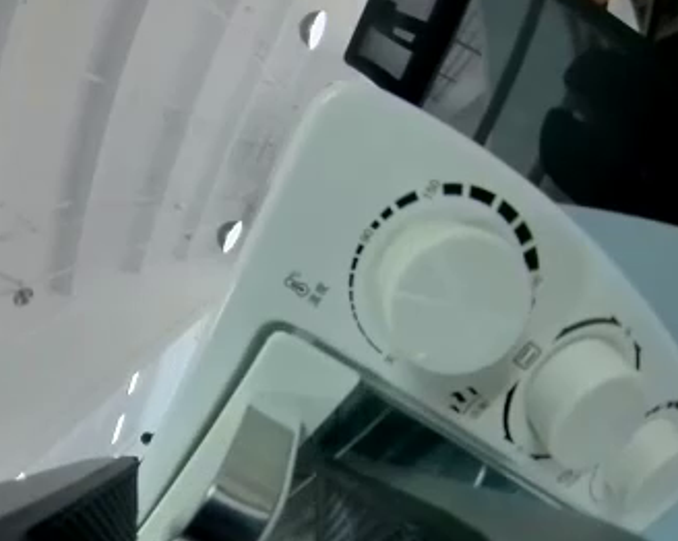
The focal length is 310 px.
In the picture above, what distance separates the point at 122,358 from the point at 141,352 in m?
0.336

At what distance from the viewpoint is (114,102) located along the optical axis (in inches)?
100.51

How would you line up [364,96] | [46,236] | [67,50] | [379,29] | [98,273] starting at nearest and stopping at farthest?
[364,96] → [379,29] → [67,50] → [46,236] → [98,273]

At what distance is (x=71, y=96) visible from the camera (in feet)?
6.703

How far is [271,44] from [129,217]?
12.053 ft

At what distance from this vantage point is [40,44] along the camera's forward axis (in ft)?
4.819

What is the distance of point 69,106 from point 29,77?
0.555 meters

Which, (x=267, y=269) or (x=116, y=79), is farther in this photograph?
(x=116, y=79)

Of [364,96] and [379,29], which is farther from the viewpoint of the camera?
[379,29]

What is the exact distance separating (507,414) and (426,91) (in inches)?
26.56

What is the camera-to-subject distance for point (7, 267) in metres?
1.952

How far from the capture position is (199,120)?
397.6 cm

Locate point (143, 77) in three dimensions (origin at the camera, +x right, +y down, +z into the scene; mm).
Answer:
(-2002, -2295, 2787)

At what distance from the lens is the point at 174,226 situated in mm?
4586

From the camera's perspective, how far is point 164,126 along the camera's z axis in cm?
358.9

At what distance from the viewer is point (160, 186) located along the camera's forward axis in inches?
153.85

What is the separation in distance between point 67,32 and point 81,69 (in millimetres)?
409

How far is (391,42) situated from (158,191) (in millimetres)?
4306

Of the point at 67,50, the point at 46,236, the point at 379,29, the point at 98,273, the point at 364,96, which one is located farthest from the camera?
the point at 98,273

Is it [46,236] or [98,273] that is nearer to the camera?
[46,236]

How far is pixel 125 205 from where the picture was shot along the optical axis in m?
3.510

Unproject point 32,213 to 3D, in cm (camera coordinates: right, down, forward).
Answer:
(-297.0, -69.1, 210.8)

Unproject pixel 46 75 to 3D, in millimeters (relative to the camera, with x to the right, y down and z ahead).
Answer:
(-2285, -1828, 1674)
